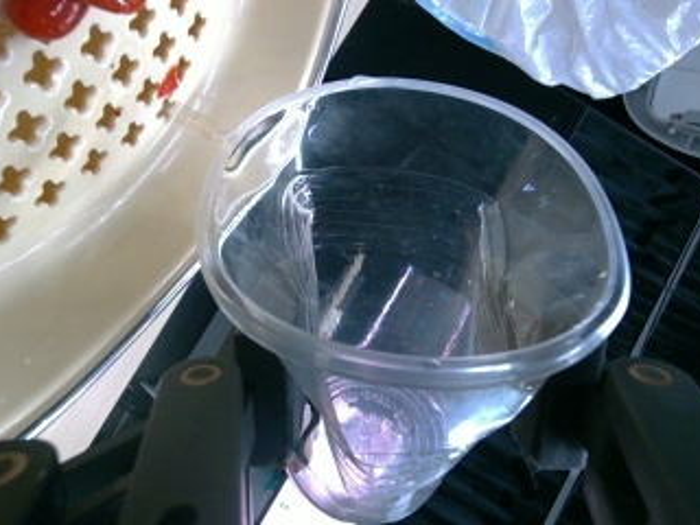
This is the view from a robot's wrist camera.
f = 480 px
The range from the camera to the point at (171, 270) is 12.1 cm.
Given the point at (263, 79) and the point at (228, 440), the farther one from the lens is the point at (263, 79).
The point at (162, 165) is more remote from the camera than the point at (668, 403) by 6.6 cm.
